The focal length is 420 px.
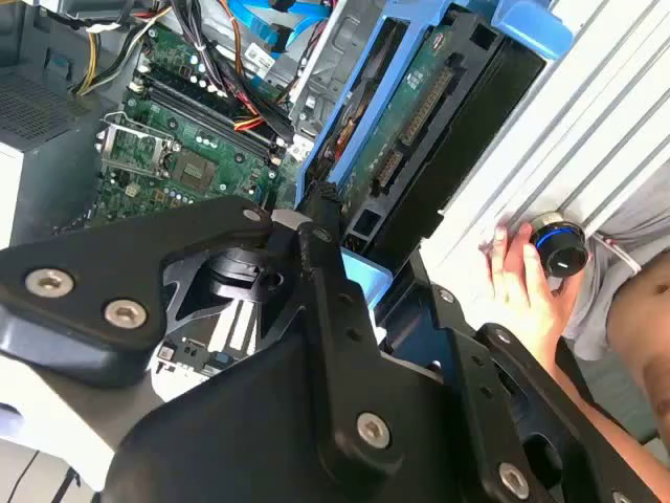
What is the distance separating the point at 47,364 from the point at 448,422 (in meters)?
0.069

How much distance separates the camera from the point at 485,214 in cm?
49.3

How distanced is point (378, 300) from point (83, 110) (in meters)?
0.384

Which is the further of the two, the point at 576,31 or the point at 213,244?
the point at 576,31

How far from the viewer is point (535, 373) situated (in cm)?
10.2

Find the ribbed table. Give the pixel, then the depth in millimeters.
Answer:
(586,136), 442 millimeters

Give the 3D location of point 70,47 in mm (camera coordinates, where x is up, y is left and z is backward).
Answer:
(196, 254, -397)

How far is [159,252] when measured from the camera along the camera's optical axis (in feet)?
0.266

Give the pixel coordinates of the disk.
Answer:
(419, 114)

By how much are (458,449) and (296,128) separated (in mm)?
313

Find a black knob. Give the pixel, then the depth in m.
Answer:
[556, 243], 0.459 m

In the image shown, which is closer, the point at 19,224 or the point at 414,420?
the point at 414,420

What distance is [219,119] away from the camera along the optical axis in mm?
418

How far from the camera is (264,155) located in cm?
43.4

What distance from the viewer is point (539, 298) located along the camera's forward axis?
471 millimetres

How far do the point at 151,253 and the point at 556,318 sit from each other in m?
0.516

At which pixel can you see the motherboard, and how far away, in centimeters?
(178, 157), 44.3 centimeters

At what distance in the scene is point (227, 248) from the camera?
0.325 ft

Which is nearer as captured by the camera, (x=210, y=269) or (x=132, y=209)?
(x=210, y=269)

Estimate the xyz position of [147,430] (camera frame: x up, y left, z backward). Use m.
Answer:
(-0.024, 0.025, -0.055)

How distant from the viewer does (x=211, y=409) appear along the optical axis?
2.41 inches
